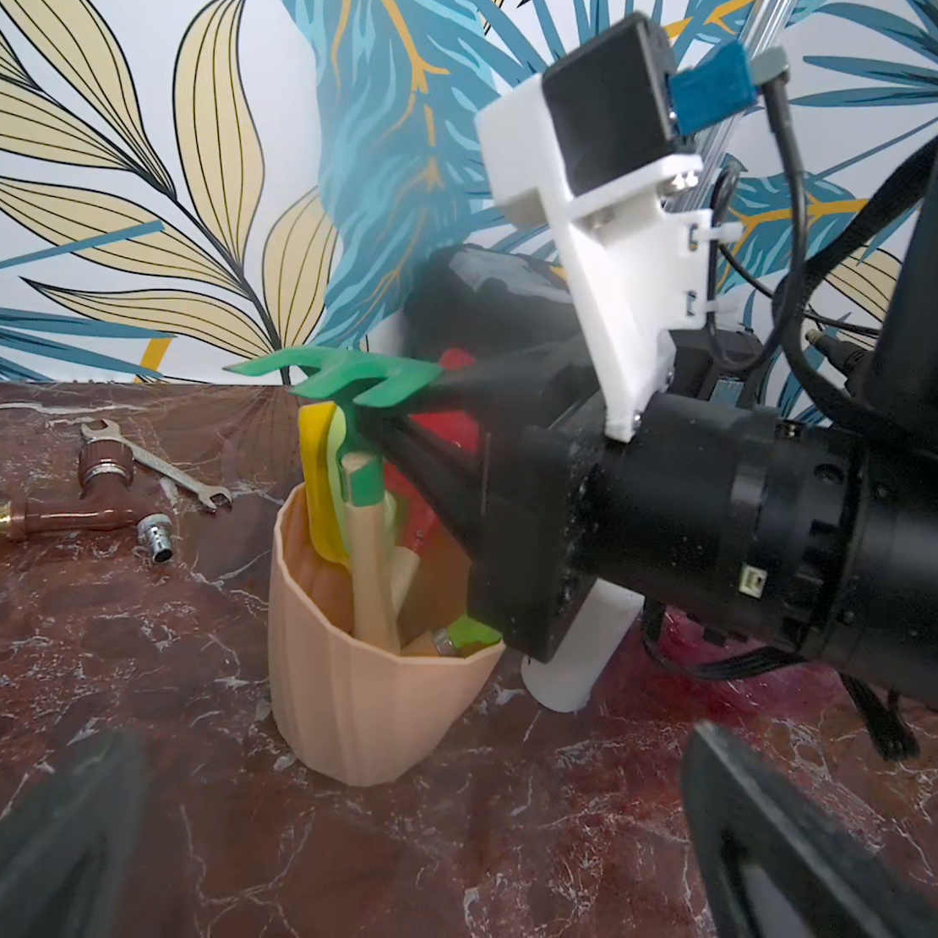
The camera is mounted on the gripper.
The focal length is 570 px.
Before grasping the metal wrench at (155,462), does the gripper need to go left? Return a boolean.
True
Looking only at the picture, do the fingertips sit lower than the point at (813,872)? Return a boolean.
False.
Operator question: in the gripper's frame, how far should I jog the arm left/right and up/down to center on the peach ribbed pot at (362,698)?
Left 2 centimeters; down 13 centimeters.
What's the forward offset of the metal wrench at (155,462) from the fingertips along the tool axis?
About 35 centimeters.
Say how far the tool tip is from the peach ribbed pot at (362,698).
About 18 centimeters.
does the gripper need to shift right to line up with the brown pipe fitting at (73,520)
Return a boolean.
False
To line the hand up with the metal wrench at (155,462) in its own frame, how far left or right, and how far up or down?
Left 21 centimeters; down 15 centimeters.
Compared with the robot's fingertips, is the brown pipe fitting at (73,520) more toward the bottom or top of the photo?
Top.
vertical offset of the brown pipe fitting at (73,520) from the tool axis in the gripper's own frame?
Down 14 centimeters.
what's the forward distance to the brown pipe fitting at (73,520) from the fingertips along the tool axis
About 26 centimeters.
